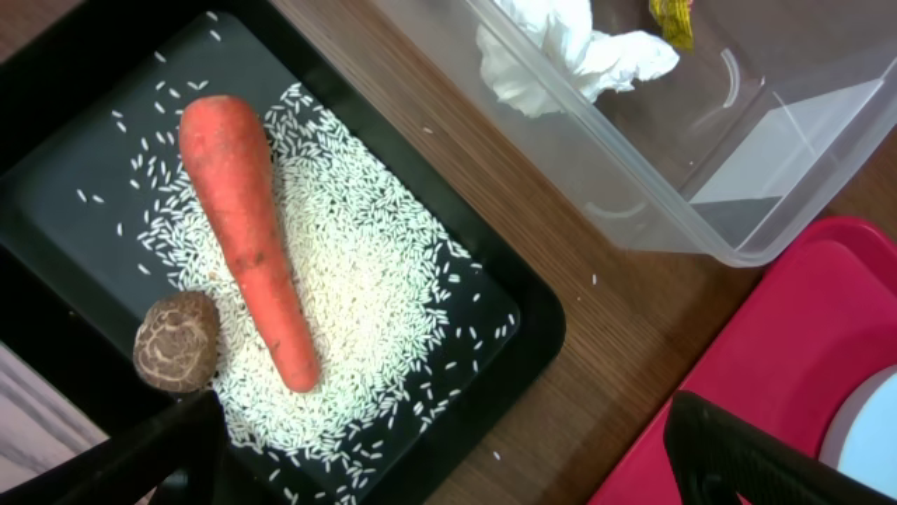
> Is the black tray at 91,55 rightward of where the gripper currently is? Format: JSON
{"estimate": false}
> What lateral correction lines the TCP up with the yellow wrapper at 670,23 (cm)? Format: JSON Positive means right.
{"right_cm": 12.7}
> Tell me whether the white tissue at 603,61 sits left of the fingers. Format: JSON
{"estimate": false}
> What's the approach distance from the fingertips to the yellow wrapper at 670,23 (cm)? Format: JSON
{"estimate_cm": 22.0}
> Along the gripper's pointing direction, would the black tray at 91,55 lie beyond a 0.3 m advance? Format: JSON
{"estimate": false}
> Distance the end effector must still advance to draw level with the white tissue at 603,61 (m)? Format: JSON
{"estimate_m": 0.188}
